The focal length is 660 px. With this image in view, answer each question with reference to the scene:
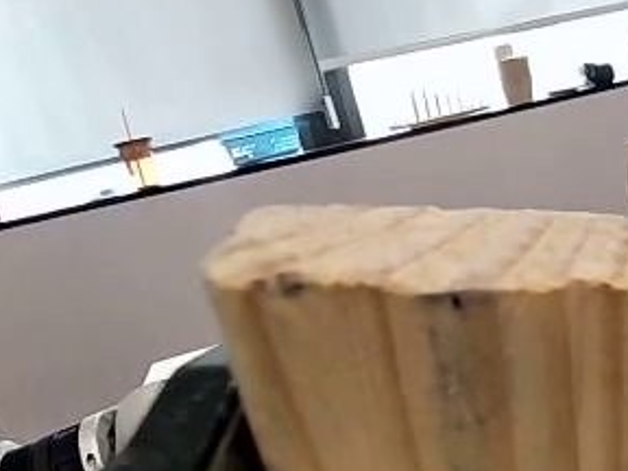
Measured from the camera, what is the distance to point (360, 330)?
0.061 metres

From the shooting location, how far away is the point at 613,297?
0.185ft

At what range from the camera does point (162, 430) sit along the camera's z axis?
6.7 centimetres

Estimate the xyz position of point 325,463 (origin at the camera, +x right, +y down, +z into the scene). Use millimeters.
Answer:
(1, 23, 66)

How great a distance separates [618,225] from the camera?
0.073 m

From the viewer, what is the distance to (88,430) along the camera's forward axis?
404 mm

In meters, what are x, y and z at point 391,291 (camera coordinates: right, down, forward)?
(0.007, 0.005, 0.059)

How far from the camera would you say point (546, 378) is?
2.30 inches

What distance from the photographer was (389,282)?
0.197 ft

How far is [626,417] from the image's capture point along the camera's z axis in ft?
0.195

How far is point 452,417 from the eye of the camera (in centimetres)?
6.1

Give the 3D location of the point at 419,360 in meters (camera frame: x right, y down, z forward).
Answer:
(0.010, 0.011, 0.060)
